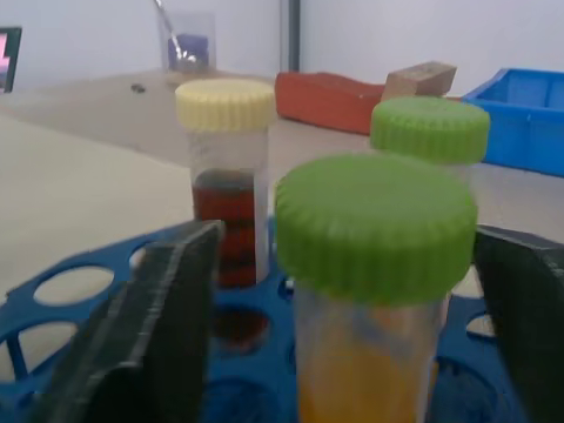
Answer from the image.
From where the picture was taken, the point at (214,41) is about 0.755 meters away.
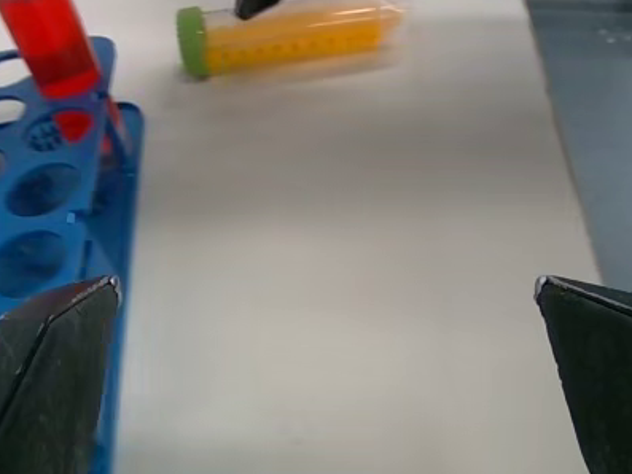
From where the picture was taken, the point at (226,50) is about 0.321 meters away.
